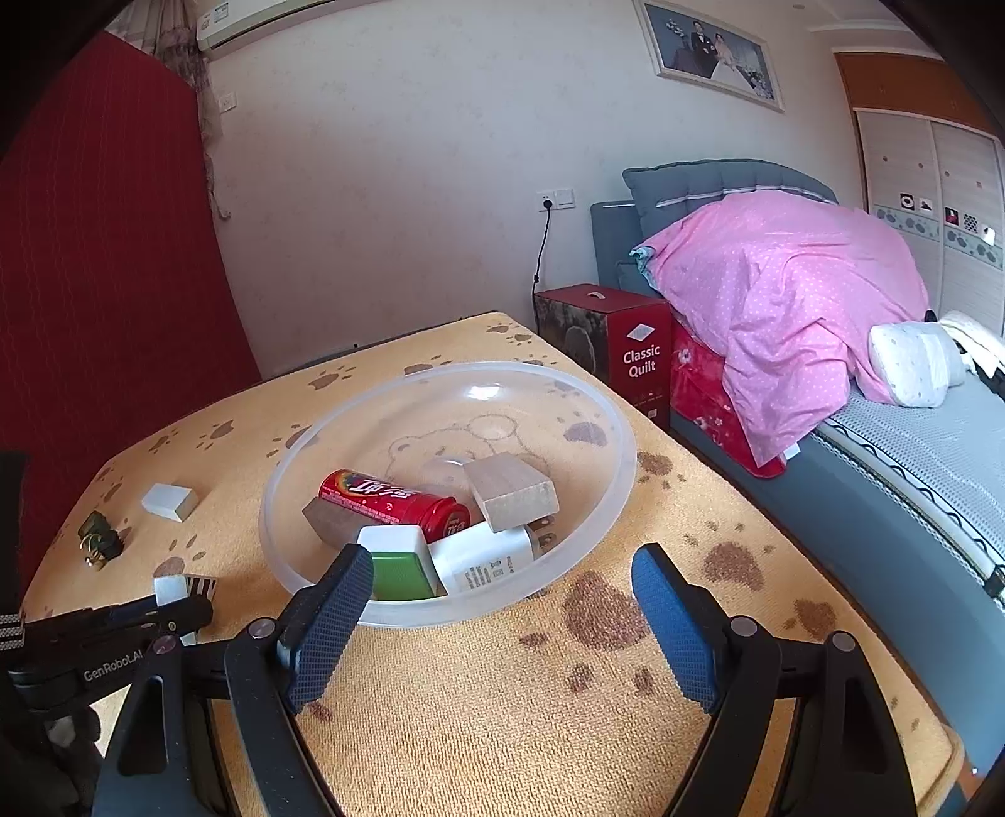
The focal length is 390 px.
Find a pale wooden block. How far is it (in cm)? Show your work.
Pixel: (514, 494)
Edges: (476, 501), (545, 475)
Span in pixels = √((545 - 476)² + (501 - 475)²) = 74 px
Physical span ≈ 3.1 cm
Depth = focal length × physical span / span in pixels = 390 × 3.1 / 74 = 16.3 cm
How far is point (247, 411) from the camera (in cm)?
41.2
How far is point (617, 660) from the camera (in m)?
0.14
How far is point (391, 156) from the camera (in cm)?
117.3
